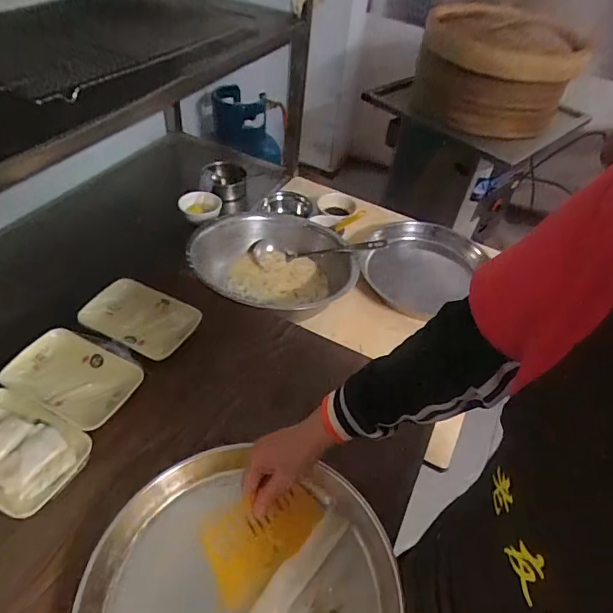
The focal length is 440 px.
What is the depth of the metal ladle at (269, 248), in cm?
104.9
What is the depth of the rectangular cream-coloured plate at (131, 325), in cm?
75.9
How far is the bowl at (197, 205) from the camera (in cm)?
117.6
